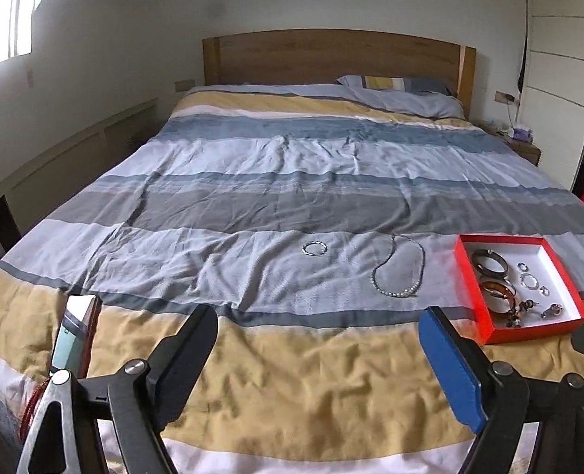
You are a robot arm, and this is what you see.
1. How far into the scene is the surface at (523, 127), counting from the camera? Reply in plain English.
The distance between the lens and the surface at (523, 127) is 146 cm.
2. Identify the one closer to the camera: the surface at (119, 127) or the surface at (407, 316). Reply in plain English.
Between the surface at (119, 127) and the surface at (407, 316), the one that comes first in depth is the surface at (407, 316).
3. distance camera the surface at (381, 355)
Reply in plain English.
The camera is separated from the surface at (381, 355) by 31 cm.
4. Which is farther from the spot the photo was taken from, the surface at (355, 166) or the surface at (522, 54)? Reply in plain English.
Of the surface at (355, 166) and the surface at (522, 54), the camera is farther from the surface at (522, 54).
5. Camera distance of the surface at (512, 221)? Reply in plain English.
The surface at (512, 221) sits 51 cm from the camera.
